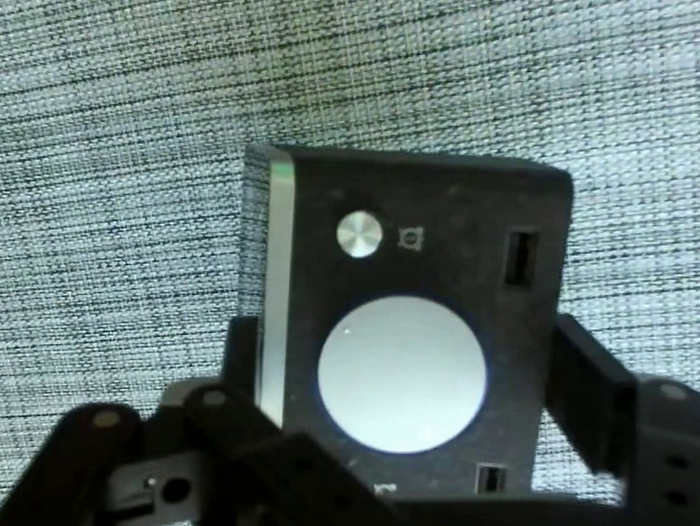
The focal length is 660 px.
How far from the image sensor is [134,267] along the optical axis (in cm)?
26.4

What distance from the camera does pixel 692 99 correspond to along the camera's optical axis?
0.762 feet

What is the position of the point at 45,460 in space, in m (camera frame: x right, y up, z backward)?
(-0.047, -0.031, -0.098)

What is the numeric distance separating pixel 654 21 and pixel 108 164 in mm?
199

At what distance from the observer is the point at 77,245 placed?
0.864ft

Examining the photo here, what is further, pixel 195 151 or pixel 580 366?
pixel 195 151

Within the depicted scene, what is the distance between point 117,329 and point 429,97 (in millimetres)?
157

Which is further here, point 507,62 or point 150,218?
point 150,218

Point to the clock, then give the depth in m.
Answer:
[418,198], 0.149 m

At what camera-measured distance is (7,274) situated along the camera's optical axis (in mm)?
270

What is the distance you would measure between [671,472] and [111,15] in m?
0.230

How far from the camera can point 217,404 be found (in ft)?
0.383

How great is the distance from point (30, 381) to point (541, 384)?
225 mm

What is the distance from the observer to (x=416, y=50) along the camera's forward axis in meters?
0.234

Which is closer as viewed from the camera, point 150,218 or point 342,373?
point 342,373

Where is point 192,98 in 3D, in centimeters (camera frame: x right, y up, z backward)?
(-5.9, 6.2, -24.4)

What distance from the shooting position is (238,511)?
10.1 cm

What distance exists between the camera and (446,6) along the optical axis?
23.0 cm
